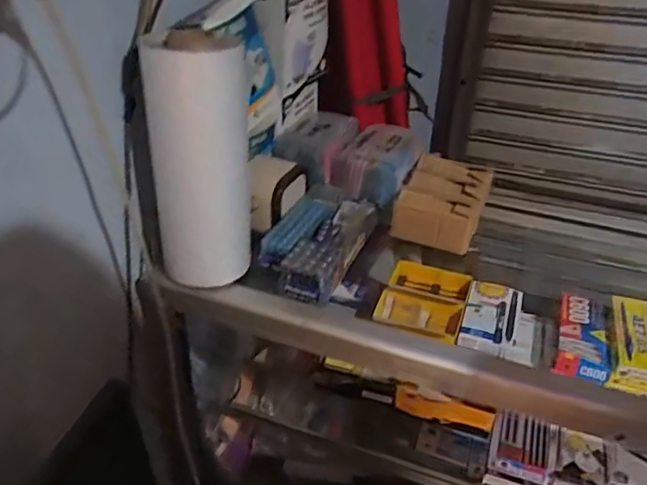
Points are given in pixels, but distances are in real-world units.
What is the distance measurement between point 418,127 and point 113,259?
25.16 inches

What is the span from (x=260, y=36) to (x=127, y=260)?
0.318m

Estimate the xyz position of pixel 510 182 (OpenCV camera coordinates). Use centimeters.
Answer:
(38.8, -12.5, 116.0)

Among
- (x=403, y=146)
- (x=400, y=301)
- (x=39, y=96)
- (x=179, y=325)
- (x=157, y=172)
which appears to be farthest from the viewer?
(x=400, y=301)

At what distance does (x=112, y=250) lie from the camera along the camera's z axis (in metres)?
0.631

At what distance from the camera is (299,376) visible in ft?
3.194

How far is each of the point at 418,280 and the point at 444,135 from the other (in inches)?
13.82

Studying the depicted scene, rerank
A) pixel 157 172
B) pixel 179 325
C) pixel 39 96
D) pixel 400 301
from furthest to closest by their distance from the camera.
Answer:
1. pixel 400 301
2. pixel 179 325
3. pixel 157 172
4. pixel 39 96

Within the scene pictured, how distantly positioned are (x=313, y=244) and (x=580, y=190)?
0.732 m

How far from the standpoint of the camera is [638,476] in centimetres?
65.8

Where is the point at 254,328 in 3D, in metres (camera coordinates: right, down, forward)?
(-0.077, 0.097, 0.629)

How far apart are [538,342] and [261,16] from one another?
609 mm

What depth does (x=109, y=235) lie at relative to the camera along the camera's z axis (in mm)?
621

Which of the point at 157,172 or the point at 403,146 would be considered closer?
the point at 157,172

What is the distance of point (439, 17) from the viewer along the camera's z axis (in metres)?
1.026

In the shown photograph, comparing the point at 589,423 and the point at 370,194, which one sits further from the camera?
the point at 370,194

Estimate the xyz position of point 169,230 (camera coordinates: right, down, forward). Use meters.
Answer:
(-0.171, -0.013, 0.627)

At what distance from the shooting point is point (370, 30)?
0.890 m

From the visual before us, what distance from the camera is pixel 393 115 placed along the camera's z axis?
0.992 metres

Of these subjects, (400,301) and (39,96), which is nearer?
(39,96)

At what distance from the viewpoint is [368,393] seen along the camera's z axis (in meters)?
0.801

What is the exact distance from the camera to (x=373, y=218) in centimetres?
74.7

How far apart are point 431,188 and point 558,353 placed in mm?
296
